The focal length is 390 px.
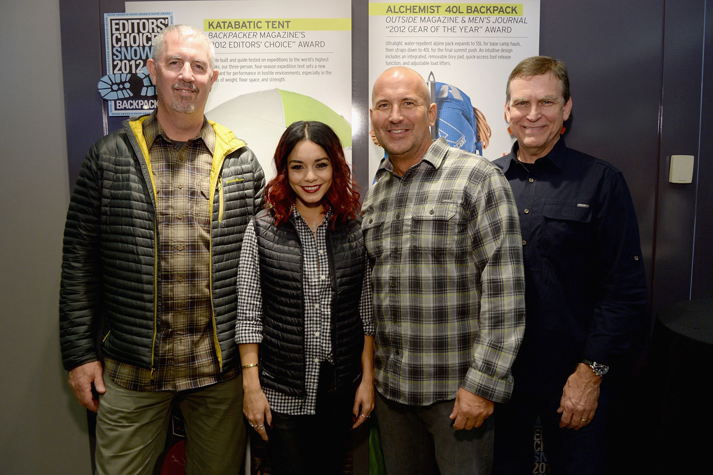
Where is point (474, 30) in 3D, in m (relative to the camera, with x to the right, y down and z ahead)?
(0.63, -1.10, 2.06)

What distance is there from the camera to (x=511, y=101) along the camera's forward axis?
5.47ft

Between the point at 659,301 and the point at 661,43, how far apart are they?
4.55ft

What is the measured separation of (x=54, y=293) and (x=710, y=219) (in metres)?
3.66

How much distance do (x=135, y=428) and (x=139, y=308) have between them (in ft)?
1.77

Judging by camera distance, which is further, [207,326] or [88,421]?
[88,421]

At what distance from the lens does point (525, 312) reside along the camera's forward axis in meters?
1.46

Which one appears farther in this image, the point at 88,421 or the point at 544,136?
the point at 88,421

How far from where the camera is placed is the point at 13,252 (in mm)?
2162

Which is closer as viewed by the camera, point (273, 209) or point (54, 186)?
point (273, 209)

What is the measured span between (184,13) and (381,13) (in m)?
1.06

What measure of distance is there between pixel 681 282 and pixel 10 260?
3.72m

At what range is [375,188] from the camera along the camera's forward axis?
1718mm

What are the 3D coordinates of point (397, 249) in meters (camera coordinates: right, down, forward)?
(0.16, 0.05, 1.50)

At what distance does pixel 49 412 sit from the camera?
2.22 meters

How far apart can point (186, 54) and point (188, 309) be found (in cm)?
110

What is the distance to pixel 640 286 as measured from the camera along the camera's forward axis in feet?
4.94

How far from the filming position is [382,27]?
6.77 feet

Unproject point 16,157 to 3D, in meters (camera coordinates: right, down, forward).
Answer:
(-1.89, -0.44, 2.15)

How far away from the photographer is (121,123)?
83.9 inches

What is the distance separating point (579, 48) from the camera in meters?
2.06
